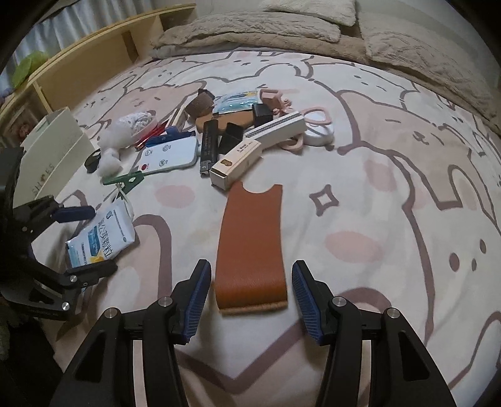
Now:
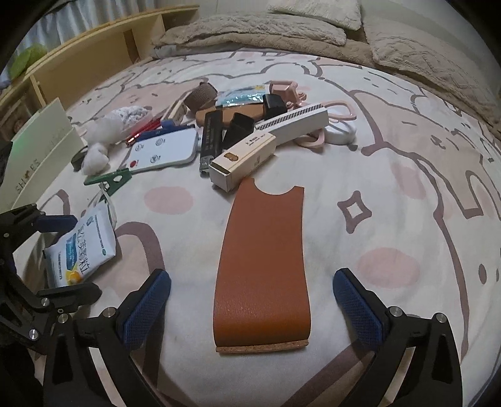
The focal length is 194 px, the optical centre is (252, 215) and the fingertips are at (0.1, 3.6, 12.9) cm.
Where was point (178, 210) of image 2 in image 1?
[184, 204]
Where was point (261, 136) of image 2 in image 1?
[249, 143]
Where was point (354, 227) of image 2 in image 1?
[322, 212]
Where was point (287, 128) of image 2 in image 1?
[271, 135]
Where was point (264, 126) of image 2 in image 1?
[251, 134]
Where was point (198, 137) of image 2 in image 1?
[198, 143]
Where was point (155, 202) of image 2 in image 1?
[164, 198]
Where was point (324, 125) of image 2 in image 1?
[304, 130]
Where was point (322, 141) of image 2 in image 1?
[301, 144]
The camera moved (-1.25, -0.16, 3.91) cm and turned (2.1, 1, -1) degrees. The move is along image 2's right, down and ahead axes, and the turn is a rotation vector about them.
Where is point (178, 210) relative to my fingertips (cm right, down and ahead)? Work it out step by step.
In image 1: (184, 204)
Lens distortion: small
With the camera's turn undone = (184, 204) rotated by (-2.1, -1, 1) degrees = (180, 210)
Disparity in x = 180 - 178 = 2 px, too small to triangulate
Depth by eye ≈ 13.4 cm
Right of the camera ≈ -5.4 cm
Down from the camera ≈ -0.4 cm
From the fingertips = (right, down, depth) - fingertips = (-5.4, -0.4, 13.4) - (0.1, 3.6, 12.9) = (-5.5, -4.0, 0.5) cm
Would closing now pinch that exact spot? no
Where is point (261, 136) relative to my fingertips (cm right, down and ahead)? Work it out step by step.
In image 1: (249, 143)
Lens distortion: small
With the camera's turn undone = (249, 143) rotated by (-2.1, -1, 1) degrees = (247, 151)
Disparity in y = 151 - 136 = 15 px
Pixels from centre = 151 - 215 = -64 px
Depth = (focal length * move down - pixels from centre * move ahead) / disparity = (194 * (-0.16) - (-64) * 3.91) / 15 = (-31.04 - (-250.24)) / 15 = 219.2 / 15 = 14.6 cm
Right of the camera ≈ 0.7 cm
Down from the camera ≈ -6.3 cm
From the fingertips = (right, down, depth) - fingertips = (0.7, -6.3, 14.6) - (0.1, 3.6, 12.9) = (0.6, -9.9, 1.7) cm
Would closing now pinch that exact spot? no
